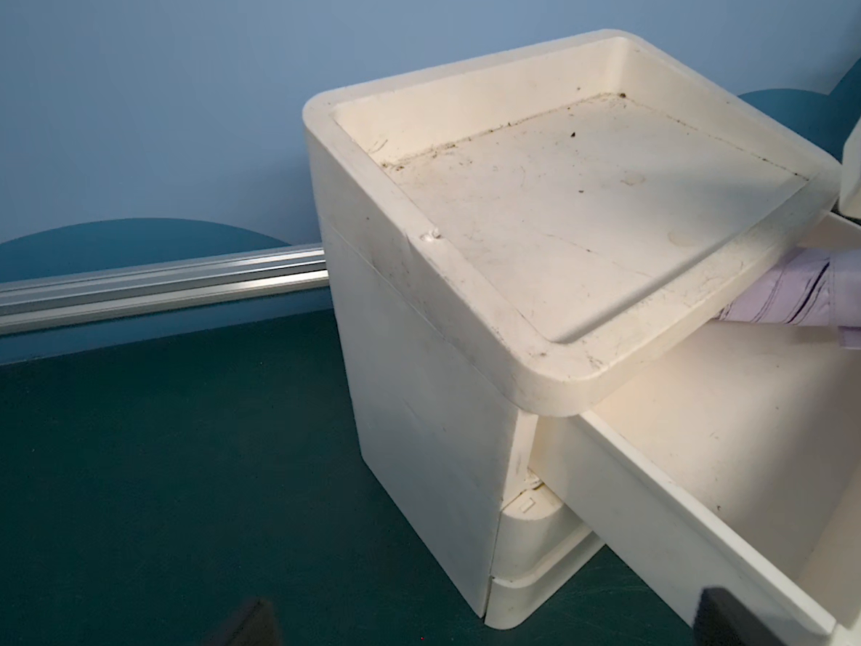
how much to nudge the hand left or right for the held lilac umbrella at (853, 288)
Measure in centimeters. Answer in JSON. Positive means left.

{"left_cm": -17.6}

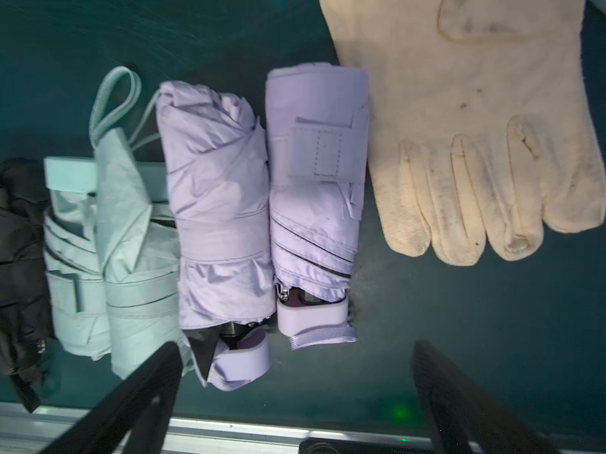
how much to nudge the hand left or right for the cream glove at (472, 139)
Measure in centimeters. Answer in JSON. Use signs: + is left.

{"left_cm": -12.4}

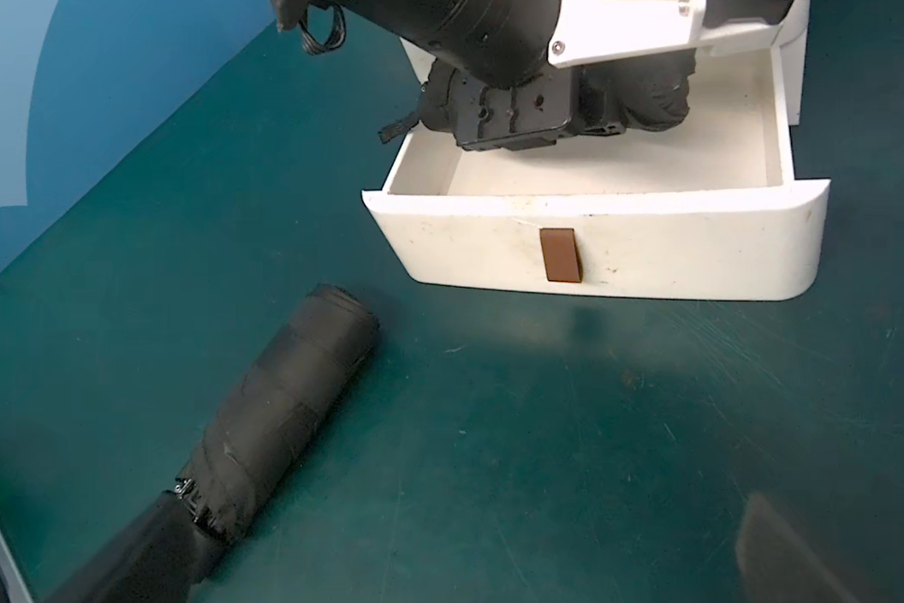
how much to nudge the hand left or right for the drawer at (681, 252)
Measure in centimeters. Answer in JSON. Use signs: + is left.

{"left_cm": -12.6}

